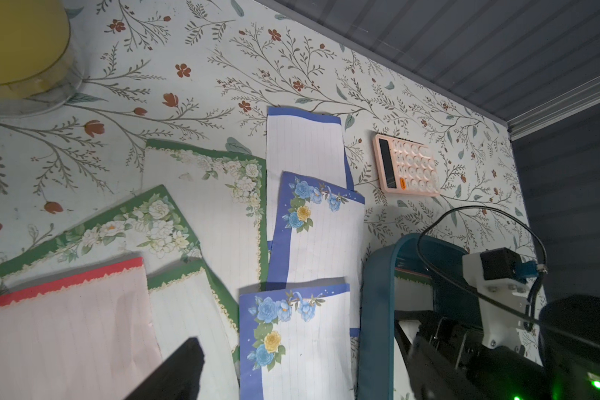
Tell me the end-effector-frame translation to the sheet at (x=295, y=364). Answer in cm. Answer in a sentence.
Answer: Using the gripper's own axes, the move from the fingertips to the sheet at (x=295, y=364) is 0.9 cm to the left, 15.9 cm down and 9.8 cm forward.
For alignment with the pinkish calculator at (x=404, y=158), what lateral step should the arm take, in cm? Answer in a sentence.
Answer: With respect to the gripper tips, the lateral displacement of the pinkish calculator at (x=404, y=158) is 15.8 cm to the right.
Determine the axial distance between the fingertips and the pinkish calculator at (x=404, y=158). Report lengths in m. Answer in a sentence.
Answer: Counting only the direction the gripper points, the pinkish calculator at (x=404, y=158) is ahead of the jaw tips by 0.321 m.
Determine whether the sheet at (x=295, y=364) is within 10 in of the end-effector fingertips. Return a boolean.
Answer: true
